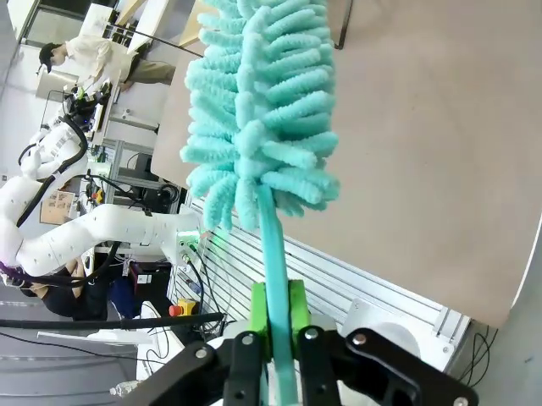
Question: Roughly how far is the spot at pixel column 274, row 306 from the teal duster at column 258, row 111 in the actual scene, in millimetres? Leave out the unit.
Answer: 86

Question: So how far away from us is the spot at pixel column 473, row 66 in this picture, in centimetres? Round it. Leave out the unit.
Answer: 34

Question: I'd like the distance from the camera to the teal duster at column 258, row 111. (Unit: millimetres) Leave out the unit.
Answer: 132

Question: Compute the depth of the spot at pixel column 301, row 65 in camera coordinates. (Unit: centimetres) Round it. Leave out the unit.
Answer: 13

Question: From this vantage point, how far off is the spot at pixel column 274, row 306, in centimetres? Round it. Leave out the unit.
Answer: 13

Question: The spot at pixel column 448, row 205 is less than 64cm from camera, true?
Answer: yes

